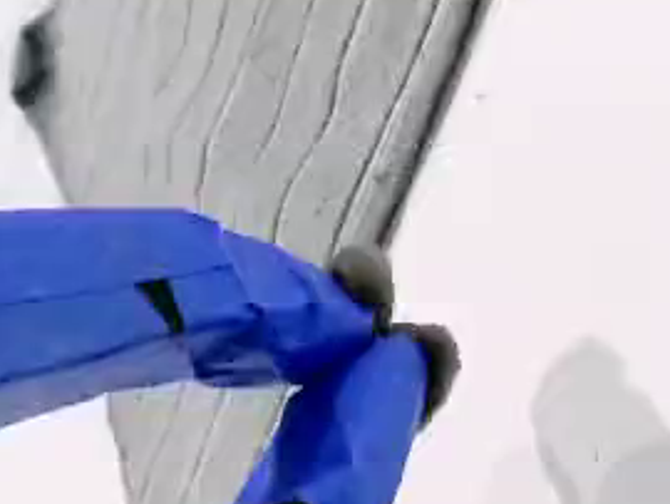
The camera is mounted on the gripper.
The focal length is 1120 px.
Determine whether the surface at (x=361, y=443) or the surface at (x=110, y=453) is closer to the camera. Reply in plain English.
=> The surface at (x=361, y=443) is nearer.
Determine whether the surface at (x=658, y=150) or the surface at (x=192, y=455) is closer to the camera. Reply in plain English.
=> The surface at (x=658, y=150) is nearer.
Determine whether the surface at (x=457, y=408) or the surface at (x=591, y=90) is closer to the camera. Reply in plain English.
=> The surface at (x=591, y=90) is nearer.
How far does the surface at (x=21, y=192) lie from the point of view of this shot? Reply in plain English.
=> Approximately 0.465 meters.
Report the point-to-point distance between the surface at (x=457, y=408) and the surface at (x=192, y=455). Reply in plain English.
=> 0.109 meters
